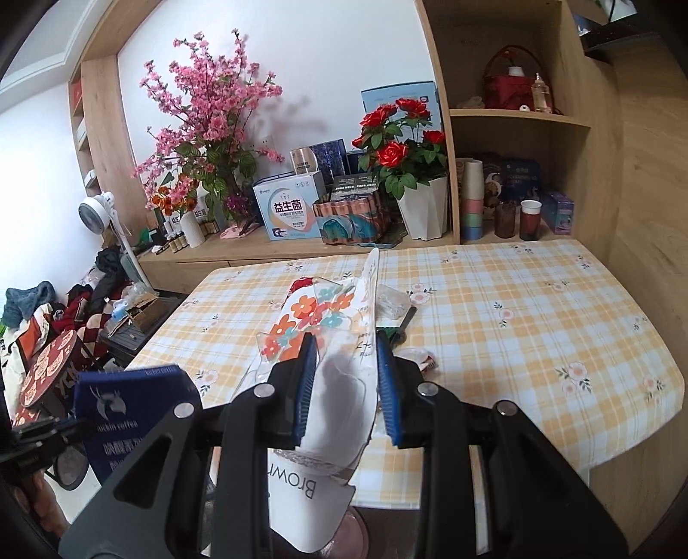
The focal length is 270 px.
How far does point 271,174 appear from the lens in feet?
4.00

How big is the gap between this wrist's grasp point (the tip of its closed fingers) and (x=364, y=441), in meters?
0.05

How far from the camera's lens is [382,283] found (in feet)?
1.92

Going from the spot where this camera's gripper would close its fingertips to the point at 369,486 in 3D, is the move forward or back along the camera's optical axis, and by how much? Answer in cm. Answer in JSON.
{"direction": "forward", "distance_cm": 10.8}

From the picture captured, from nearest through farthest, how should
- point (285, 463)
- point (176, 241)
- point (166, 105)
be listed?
point (285, 463)
point (166, 105)
point (176, 241)

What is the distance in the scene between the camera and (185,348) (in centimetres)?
51.0

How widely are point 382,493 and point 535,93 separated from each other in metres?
0.93

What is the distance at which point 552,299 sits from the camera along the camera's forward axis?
1.331ft

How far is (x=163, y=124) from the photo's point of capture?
124.1 centimetres

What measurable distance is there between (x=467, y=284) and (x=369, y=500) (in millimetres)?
445

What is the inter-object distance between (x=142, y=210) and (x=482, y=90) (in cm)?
236.6

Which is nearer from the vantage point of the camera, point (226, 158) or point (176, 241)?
point (226, 158)

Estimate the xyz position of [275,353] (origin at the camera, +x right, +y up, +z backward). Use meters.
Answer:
(-0.046, -0.052, -0.169)

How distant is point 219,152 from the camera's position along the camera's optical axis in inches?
39.81

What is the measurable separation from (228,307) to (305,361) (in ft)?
1.97

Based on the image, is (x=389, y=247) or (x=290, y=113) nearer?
(x=389, y=247)

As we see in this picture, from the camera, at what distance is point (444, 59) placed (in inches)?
25.63

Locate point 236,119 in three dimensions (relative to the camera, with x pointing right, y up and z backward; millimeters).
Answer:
(-505, 727, -1009)

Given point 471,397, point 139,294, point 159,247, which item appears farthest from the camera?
point 159,247

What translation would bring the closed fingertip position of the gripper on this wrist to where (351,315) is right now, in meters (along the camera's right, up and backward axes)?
(0.003, 0.012, -0.028)

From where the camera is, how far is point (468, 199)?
660 millimetres

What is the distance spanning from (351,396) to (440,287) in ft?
1.51

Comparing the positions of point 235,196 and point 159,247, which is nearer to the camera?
point 235,196

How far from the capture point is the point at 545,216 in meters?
0.71

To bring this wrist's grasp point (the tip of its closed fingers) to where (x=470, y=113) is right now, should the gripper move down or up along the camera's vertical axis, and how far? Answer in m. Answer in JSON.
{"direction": "up", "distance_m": 0.428}

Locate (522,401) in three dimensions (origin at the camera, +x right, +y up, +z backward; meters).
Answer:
(0.242, -0.172, -0.270)

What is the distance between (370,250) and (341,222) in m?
0.12
